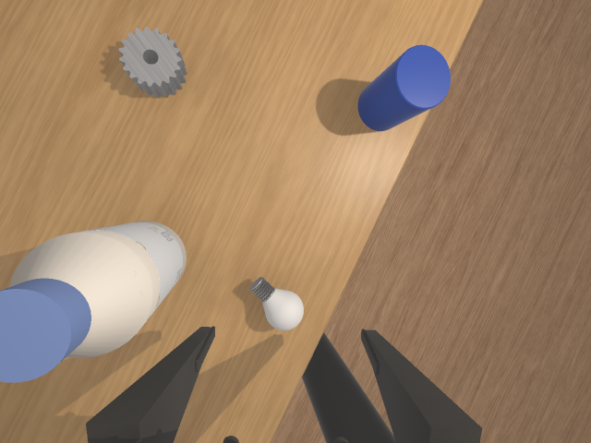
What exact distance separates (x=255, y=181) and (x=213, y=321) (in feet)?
0.386

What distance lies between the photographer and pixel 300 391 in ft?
3.690

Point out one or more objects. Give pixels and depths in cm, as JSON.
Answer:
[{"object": "gear", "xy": [149, 53], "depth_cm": 19.2}, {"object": "cylinder", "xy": [405, 89], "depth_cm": 18.4}, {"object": "bulb", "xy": [279, 305], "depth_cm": 21.1}, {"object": "bottle", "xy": [85, 295], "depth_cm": 10.6}]

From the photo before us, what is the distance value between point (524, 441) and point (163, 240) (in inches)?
78.05

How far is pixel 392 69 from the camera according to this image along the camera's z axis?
0.187 m

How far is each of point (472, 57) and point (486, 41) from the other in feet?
0.325

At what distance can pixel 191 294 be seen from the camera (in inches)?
8.80

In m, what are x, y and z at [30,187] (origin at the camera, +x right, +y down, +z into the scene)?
(-0.185, -0.023, 0.198)

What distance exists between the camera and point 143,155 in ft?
0.691

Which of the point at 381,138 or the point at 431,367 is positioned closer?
the point at 381,138

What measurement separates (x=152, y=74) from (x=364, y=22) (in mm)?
175

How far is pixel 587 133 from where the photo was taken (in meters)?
1.336

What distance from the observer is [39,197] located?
0.199 meters

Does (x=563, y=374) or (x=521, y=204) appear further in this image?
(x=563, y=374)

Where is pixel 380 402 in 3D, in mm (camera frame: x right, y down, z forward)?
(362, 768, 1200)

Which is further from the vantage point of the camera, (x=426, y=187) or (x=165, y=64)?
(x=426, y=187)

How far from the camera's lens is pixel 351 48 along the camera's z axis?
0.237 metres

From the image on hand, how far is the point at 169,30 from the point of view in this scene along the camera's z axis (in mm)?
209
